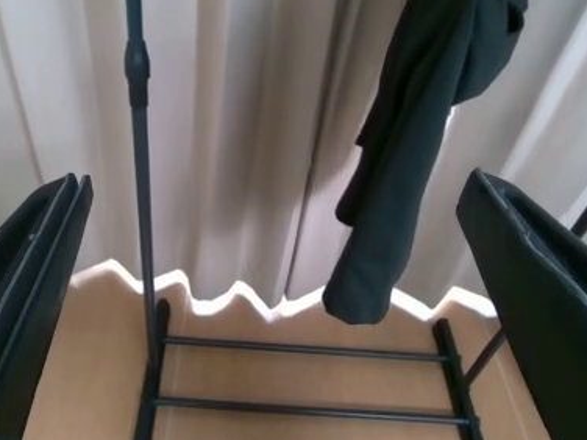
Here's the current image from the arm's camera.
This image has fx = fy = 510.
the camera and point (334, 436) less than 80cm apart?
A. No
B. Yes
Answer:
A
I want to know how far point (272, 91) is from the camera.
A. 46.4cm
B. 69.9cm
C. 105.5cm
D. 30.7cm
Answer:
C
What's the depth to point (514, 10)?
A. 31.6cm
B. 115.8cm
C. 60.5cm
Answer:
C
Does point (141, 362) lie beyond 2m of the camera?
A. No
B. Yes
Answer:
A
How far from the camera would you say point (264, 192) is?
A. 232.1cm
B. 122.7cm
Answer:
B
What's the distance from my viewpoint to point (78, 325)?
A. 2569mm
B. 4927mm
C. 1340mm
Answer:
C
